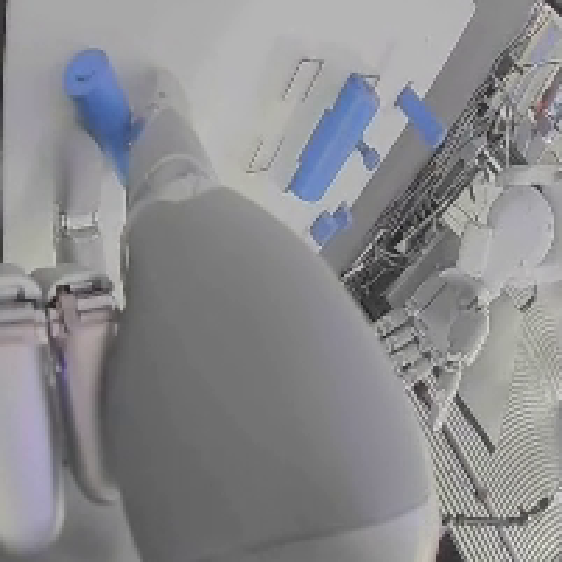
Prompt: How far into the scene is pixel (493, 250), counting from the camera? Answer in cm. Just the number.
Response: 41.2

Prompt: Where along the depth axis is pixel (272, 46), counting from the camera? Answer in cm. Just the number.
Response: 14.7

Prompt: What is the depth separation between pixel (244, 54) and pixel (443, 113), the farther of the two? Answer in cm. Just the number.
Response: 37.0

Prompt: Give the depth of pixel (34, 26) relative to the camera. Answer in cm. Just the number.
Response: 7.2

Prompt: quick q: pixel (225, 76) farther from cam than pixel (32, 60)? (yes/no)
Response: yes

Prompt: Give me the direct distance from pixel (493, 250) to pixel (244, 54). Answer in cm. Just the number.
Response: 37.9

